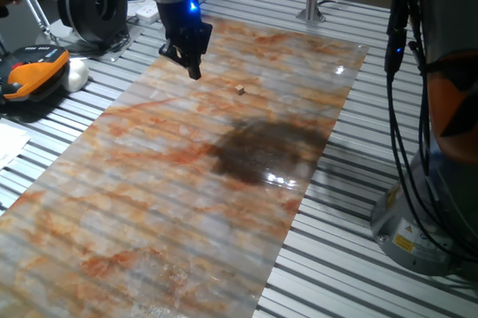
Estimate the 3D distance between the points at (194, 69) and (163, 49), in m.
0.088
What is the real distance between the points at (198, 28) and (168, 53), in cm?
7.8
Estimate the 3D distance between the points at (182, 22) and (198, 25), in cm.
6.3
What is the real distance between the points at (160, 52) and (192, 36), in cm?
6.9
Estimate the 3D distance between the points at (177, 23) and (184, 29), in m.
0.033
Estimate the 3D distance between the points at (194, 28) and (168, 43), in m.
0.060
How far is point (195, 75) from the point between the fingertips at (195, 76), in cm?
1.7
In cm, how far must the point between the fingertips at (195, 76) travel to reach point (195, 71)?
2.1
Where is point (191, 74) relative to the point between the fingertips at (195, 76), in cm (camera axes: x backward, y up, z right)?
2.2, -0.1, -0.6
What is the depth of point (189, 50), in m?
0.783
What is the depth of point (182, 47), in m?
0.775
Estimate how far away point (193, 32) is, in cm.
77.5
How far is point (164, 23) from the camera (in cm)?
74.0
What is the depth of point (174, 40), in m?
0.752
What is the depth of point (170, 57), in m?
0.758
